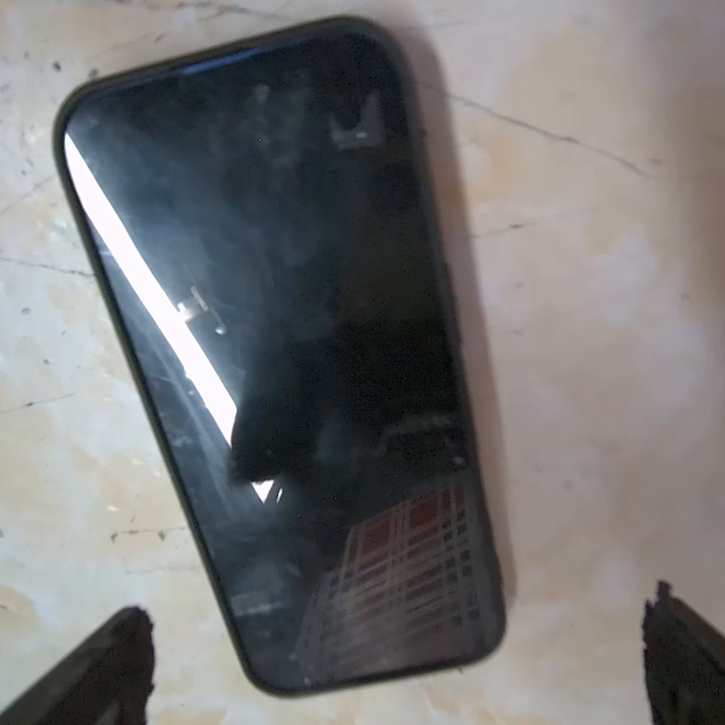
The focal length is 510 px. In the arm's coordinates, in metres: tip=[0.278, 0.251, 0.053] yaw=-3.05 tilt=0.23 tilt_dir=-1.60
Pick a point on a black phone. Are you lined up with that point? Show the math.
Black phone: at (291, 355)
Where the gripper would land: (387, 534)
Offset right in the image: about -0.022 m
Offset up in the image: about 0.044 m
Image right, in the arm's axes = (cos(yaw), sin(yaw)) = (cos(-3.05), sin(-3.05)) = (-0.996, -0.091)
Image up, in the arm's axes = (-sin(yaw), cos(yaw)) = (0.091, -0.996)
Move = offset right * image right + offset up * image up = -0.022 * (-0.996, -0.091) + 0.044 * (0.091, -0.996) = (0.026, -0.042) m
New position = tip + move = (0.278, 0.251) + (0.026, -0.042) = (0.304, 0.209) m
Length of the move = sqrt(0.026^2 + (-0.042)^2) = 0.049 m
Lined up (within 0.02 m)? 0.049 >= 0.02, so no
